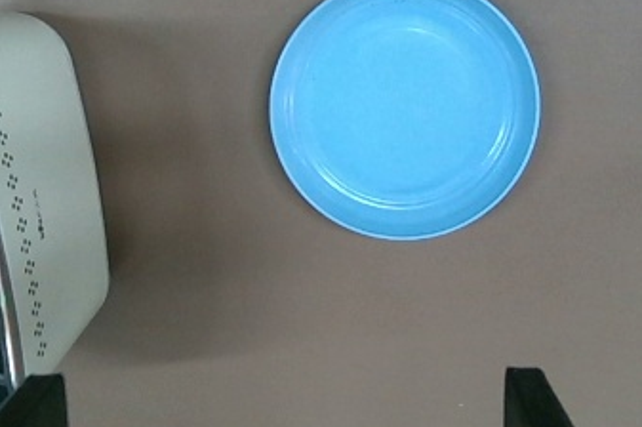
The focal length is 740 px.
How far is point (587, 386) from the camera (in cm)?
60.7
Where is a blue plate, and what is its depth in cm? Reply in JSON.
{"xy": [404, 82], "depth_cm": 55.5}
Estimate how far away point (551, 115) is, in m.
0.57
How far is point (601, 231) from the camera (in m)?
0.58
